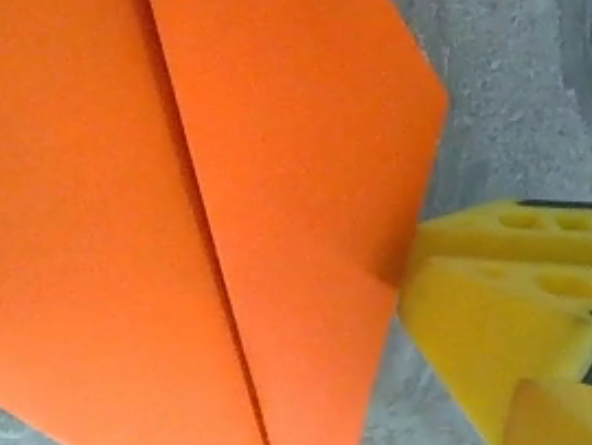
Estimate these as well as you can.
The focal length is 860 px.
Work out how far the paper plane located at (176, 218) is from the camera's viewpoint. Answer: Looks like 17.2 centimetres.
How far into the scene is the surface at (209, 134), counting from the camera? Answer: Around 16.7 centimetres.
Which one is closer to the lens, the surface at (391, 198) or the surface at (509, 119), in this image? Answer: Going with the surface at (391, 198).
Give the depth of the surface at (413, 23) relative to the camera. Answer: Somewhere near 21.0 centimetres.
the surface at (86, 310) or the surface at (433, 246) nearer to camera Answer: Closer: the surface at (86, 310)
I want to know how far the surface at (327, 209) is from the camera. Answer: 19.0 centimetres.
